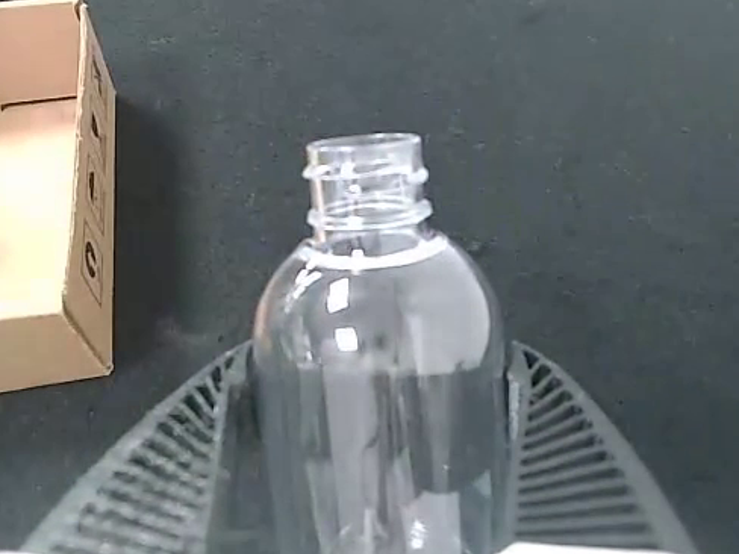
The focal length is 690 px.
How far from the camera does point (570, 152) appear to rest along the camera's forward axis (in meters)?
0.293

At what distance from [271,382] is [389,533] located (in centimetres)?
3.0

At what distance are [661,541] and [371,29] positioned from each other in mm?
293

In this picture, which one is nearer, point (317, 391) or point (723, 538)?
point (317, 391)

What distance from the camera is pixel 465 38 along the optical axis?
0.326 metres

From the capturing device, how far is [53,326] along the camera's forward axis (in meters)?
0.204

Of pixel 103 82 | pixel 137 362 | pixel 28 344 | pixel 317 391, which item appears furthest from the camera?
pixel 103 82

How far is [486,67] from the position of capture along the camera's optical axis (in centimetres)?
31.7

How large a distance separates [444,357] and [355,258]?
0.021m

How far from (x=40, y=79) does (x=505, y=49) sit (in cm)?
21.0

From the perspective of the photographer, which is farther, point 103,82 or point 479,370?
point 103,82

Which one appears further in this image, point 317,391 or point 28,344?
point 28,344

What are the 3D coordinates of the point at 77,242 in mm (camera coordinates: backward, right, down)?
(-218, -93, -11)

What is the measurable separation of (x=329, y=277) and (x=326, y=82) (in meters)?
0.222

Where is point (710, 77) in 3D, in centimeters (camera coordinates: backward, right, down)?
(-31.4, 15.6, -9.1)

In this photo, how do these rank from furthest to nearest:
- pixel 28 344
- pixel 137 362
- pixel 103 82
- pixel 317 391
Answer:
pixel 103 82, pixel 137 362, pixel 28 344, pixel 317 391

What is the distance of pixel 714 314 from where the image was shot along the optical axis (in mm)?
257

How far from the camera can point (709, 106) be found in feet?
1.000

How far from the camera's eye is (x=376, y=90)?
0.310 metres

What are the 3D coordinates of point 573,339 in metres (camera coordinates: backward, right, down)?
(-0.251, 0.074, 0.023)

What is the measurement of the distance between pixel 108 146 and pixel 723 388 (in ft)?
0.816

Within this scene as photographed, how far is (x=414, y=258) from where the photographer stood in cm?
11.0

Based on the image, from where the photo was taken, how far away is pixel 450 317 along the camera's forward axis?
4.32 inches
